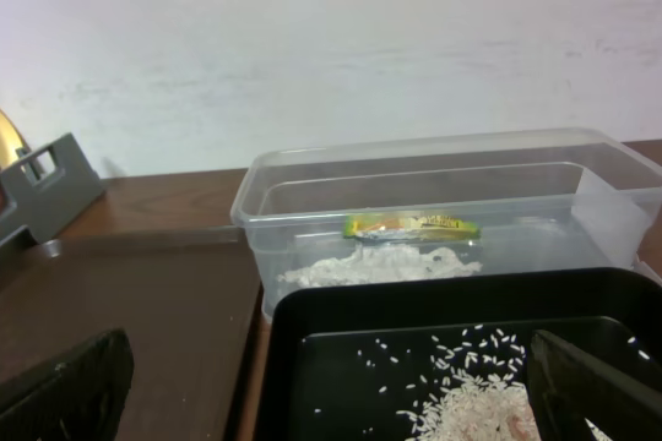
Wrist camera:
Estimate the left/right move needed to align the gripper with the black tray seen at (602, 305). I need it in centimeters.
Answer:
Right 21 cm.
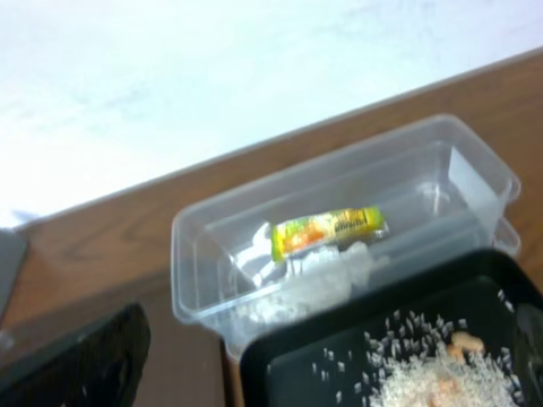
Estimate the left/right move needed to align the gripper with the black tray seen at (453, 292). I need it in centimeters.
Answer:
Right 13 cm.
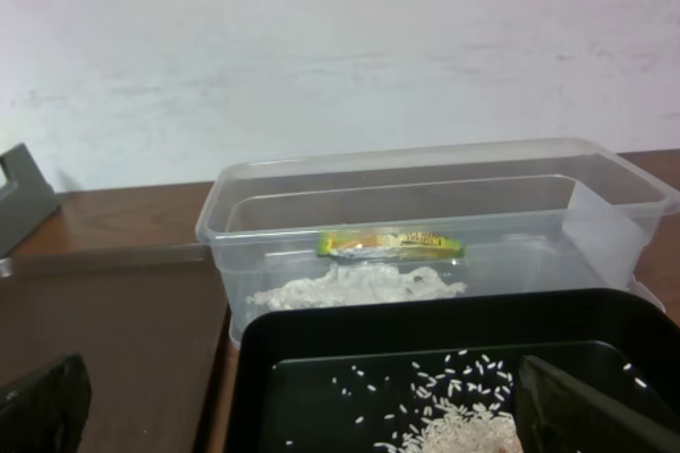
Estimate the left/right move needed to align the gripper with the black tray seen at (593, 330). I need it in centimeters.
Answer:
Right 21 cm.
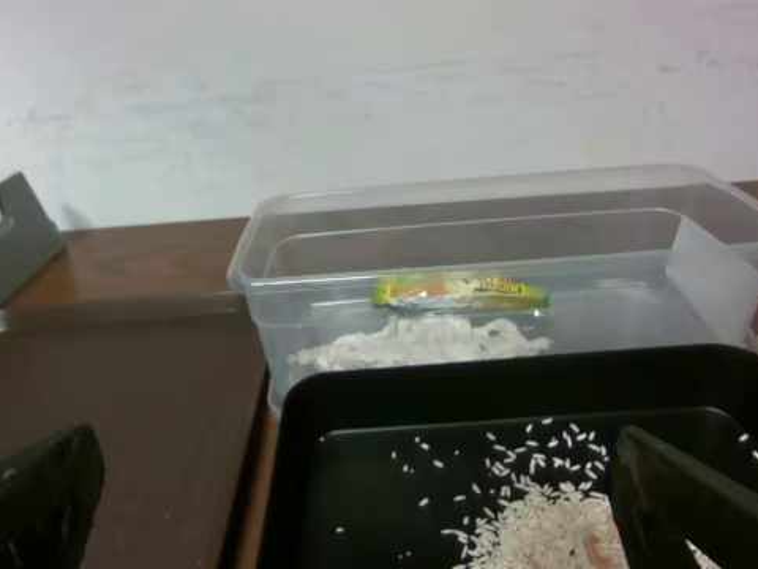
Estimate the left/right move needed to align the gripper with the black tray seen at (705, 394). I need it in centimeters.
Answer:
Right 21 cm.
